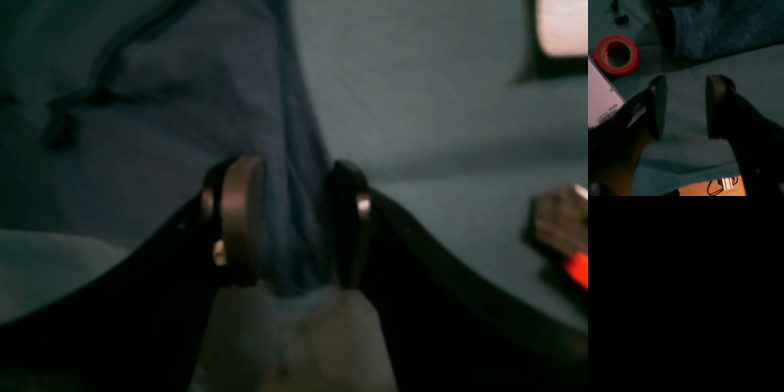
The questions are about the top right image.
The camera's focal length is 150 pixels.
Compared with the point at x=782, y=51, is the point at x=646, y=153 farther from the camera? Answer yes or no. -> No.
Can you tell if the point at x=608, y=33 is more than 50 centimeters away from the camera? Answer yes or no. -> No.
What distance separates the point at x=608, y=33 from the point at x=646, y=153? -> Straight line: 16.0 centimeters.
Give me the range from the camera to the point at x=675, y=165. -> Maybe 19.1 centimeters.
